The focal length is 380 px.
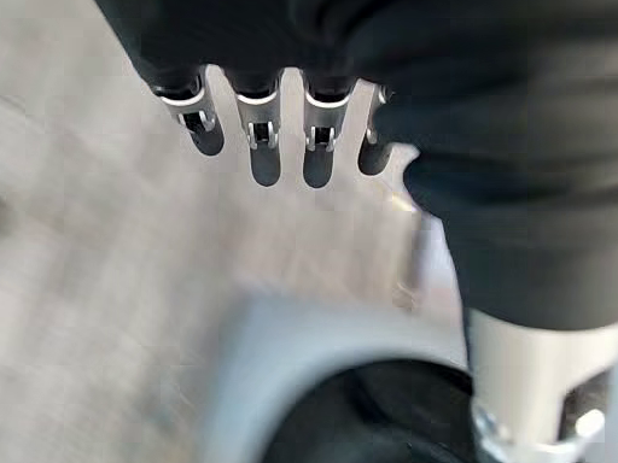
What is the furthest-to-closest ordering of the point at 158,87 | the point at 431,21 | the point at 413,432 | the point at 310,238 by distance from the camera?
the point at 310,238 > the point at 413,432 > the point at 158,87 > the point at 431,21

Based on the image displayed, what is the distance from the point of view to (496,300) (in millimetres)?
70

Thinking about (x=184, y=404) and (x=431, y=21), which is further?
(x=184, y=404)

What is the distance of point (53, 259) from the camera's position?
20.84 inches

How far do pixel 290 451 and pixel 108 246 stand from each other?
394 mm

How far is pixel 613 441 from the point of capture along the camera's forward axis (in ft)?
0.988

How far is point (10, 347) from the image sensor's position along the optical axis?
1.632 feet

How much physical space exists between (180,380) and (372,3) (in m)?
0.689

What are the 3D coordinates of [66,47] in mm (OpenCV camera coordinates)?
(-339, -257, 545)

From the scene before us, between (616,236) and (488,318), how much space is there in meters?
0.028

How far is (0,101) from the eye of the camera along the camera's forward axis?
49.7 centimetres

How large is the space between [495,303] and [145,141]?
63.4 cm

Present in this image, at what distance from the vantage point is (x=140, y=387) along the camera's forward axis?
0.599 meters

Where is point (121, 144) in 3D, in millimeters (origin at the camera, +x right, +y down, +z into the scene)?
(-287, -133, 587)

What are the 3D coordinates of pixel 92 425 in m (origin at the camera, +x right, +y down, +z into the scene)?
(-0.326, 0.292, 0.556)

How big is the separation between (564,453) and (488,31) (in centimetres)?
9.3

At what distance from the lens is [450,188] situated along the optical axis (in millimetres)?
62

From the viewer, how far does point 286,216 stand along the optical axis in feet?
2.568

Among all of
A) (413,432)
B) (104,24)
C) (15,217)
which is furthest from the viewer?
(104,24)

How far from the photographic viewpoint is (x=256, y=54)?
0.266 ft

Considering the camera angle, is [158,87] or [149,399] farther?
[149,399]

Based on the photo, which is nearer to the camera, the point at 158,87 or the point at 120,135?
the point at 158,87
